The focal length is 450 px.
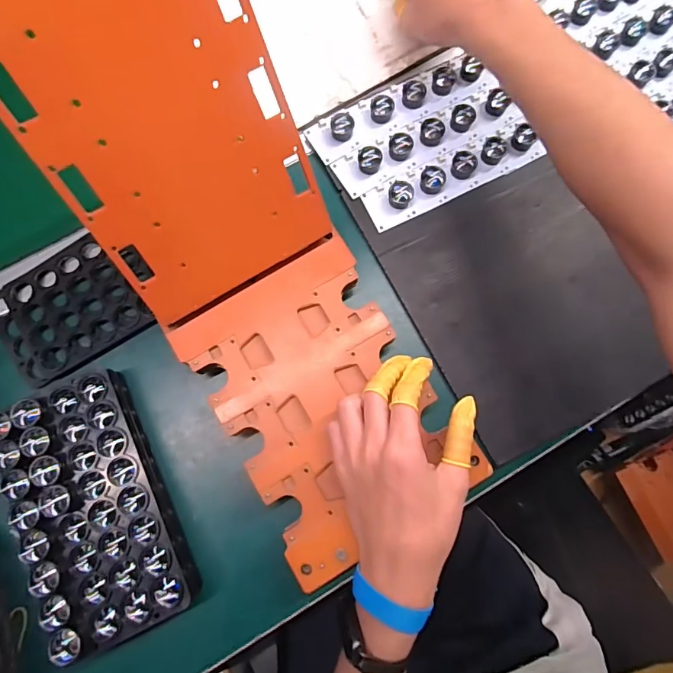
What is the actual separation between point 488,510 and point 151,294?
79.2 cm

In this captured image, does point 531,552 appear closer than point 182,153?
No

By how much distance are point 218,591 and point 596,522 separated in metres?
0.725

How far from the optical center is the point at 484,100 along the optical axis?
451 millimetres

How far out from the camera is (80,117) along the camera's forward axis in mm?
264

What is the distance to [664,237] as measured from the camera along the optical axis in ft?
0.884

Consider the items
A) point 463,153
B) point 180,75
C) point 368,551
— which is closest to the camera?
point 180,75

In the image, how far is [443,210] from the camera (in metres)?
0.432

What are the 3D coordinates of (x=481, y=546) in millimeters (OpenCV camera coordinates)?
(156, 229, 499)

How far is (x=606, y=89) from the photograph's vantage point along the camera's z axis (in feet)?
0.981

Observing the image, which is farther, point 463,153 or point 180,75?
point 463,153

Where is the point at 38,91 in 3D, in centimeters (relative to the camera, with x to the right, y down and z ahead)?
(-16.8, -13.8, 24.8)

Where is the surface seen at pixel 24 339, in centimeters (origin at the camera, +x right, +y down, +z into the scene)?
(-27.3, 0.3, 38.4)

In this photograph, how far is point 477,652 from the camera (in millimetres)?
454

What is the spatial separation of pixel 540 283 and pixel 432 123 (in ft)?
0.592

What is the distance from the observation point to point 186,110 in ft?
0.946

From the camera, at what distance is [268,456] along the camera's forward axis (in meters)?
0.352

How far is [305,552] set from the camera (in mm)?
338

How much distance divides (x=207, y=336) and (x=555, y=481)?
29.51 inches

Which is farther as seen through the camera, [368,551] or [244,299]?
[244,299]

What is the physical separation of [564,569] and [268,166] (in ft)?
2.811

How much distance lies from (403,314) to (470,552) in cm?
27.6

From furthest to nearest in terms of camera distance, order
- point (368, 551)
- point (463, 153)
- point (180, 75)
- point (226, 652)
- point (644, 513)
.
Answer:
point (644, 513) > point (463, 153) > point (226, 652) > point (368, 551) > point (180, 75)
